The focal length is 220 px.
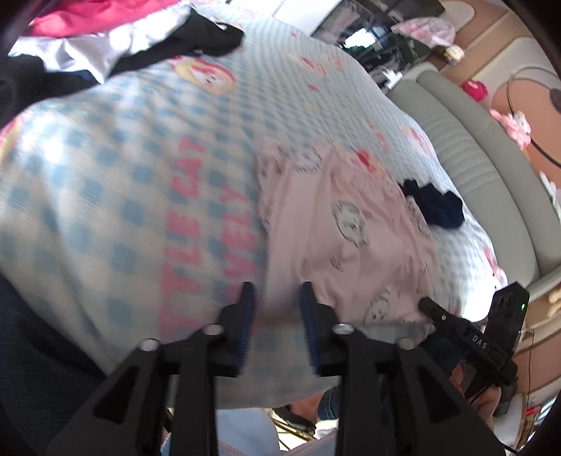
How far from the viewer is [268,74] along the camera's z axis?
0.366 metres

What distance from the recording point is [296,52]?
0.631 m

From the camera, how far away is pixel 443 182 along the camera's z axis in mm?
599

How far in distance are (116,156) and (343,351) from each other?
0.170 meters

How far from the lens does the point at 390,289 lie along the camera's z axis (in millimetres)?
181

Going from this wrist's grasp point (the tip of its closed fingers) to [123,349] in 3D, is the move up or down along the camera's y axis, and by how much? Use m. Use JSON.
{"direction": "down", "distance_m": 0.027}

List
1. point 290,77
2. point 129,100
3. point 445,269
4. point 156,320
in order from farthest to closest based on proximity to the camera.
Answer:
point 290,77 → point 445,269 → point 129,100 → point 156,320

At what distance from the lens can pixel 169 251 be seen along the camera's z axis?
116 millimetres

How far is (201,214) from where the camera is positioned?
14.0 centimetres

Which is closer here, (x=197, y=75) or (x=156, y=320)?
(x=156, y=320)

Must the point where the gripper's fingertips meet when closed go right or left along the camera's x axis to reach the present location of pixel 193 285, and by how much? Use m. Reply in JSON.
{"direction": "left", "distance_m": 0.047}

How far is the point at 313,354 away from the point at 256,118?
0.252 meters

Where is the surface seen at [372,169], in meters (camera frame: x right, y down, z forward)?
(0.187, -0.120, 0.371)

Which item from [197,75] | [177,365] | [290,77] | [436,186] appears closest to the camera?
[177,365]

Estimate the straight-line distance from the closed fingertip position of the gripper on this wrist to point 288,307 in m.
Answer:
0.017

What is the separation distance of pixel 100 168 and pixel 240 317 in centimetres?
12.5

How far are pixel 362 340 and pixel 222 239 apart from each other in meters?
0.105

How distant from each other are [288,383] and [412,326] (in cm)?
19.4

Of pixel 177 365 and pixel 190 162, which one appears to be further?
pixel 190 162

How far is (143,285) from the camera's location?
99 mm

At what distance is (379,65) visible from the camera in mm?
1544

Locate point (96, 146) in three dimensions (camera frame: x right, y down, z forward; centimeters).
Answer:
(-12.2, -5.9, 10.2)

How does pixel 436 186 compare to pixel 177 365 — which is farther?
pixel 436 186

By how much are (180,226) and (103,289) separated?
62mm

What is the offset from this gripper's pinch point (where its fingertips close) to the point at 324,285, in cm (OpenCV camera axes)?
(3.5, 0.2, 1.6)

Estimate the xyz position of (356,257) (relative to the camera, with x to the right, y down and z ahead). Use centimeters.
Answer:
(6.5, 2.0, 16.3)

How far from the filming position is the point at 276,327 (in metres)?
0.139
